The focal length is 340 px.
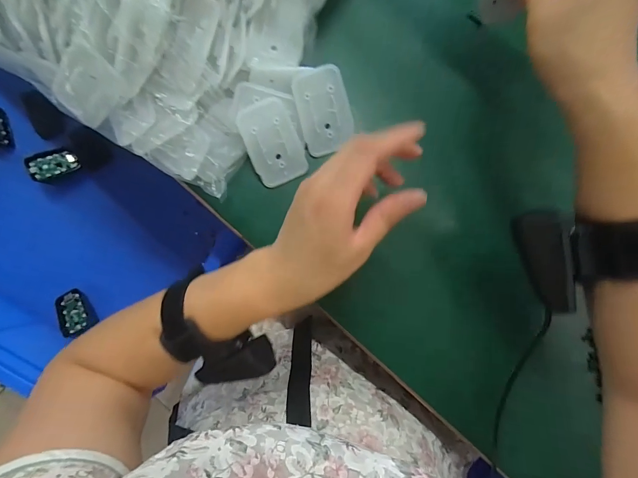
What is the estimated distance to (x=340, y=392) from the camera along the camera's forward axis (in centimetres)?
33.8

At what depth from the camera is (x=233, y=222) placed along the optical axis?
32.8 centimetres

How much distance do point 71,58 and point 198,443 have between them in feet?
0.955

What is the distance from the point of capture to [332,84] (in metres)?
0.293

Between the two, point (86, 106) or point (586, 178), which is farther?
point (86, 106)

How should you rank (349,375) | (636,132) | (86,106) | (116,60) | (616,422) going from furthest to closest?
(349,375) > (86,106) > (116,60) > (616,422) > (636,132)

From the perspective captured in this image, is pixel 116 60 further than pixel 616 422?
Yes

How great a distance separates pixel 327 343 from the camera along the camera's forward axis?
39.5 cm

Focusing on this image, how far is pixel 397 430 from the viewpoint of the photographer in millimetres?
323

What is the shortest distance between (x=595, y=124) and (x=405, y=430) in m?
0.293

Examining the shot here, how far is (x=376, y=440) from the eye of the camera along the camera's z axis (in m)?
0.308

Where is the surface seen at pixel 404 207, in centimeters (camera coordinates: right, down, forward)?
(5.5, -2.0, 22.4)

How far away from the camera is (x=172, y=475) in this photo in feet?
0.552

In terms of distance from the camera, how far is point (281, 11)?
28.7 centimetres

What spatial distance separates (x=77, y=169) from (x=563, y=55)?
2.043 ft

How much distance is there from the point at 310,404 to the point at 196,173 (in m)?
0.238

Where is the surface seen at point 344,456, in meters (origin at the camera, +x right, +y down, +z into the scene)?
(0.016, 0.145, 0.224)

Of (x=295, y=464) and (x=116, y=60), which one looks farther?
(x=116, y=60)

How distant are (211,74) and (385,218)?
183 millimetres

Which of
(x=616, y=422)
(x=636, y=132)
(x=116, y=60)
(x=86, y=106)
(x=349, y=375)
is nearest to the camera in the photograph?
(x=636, y=132)

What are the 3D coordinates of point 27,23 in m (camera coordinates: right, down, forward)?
(-0.222, -0.164, 0.260)

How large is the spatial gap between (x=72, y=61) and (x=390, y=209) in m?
0.266

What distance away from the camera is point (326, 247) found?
216 millimetres
